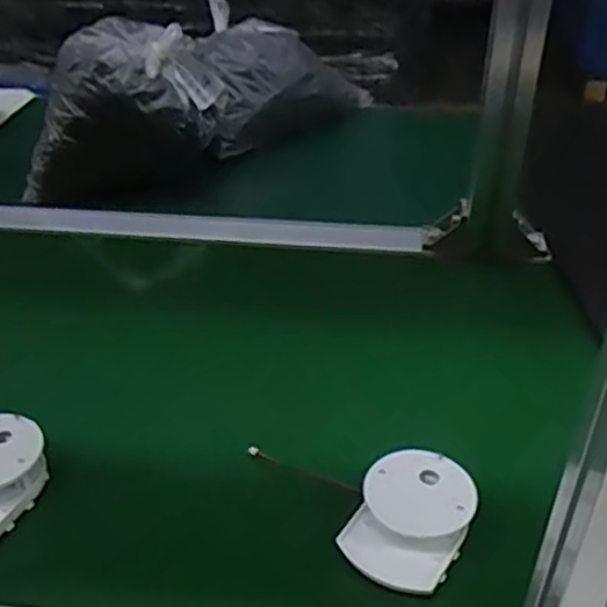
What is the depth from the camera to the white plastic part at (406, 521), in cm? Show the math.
Opposite edges: (440, 453), (379, 585)
Physical size parallel to the image plane: about 8.4 cm
Size in the image = sqrt((440 - 379)^2 + (585 - 453)^2) = 145 px
Focal length: about 740 px
Depth = focal length * physical size / size in the image = 740 * 8.4 / 145 = 42.9 cm
